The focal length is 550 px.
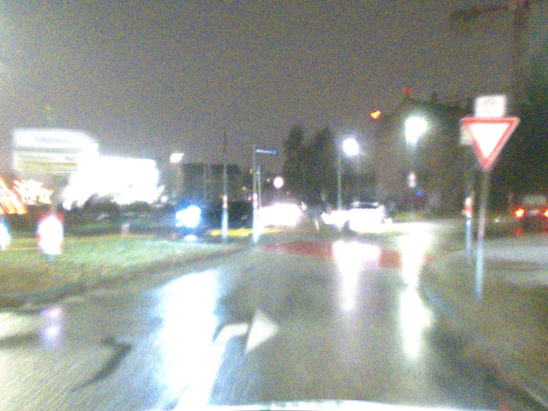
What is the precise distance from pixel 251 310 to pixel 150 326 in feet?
5.46

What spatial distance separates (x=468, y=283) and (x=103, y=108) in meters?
8.54

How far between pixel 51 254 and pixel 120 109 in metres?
4.44

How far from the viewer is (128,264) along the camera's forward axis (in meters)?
12.2

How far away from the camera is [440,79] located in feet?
28.4

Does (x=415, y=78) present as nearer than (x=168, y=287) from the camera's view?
Yes

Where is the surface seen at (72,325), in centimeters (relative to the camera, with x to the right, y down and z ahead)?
(-256, 145, 704)

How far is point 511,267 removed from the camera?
12863 millimetres

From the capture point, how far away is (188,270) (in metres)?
12.6

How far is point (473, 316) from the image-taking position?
22.5 feet

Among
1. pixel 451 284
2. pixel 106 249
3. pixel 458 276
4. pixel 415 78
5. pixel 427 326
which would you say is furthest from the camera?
pixel 106 249

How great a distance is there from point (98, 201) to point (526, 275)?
944cm

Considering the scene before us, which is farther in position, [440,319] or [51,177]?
[51,177]

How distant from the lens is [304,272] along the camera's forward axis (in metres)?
12.0

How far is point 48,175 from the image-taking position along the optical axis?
12.5 metres

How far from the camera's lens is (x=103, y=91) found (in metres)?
12.5

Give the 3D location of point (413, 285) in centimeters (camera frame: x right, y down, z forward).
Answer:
(267, 145, 1059)

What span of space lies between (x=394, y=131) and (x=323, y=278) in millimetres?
58563

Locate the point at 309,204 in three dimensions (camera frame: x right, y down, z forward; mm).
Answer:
(4673, -169, 72752)

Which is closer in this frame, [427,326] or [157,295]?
[427,326]

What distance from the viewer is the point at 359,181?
1173 inches

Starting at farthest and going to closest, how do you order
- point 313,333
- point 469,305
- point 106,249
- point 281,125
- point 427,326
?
point 281,125 → point 106,249 → point 469,305 → point 427,326 → point 313,333

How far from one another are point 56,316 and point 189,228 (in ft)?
69.2
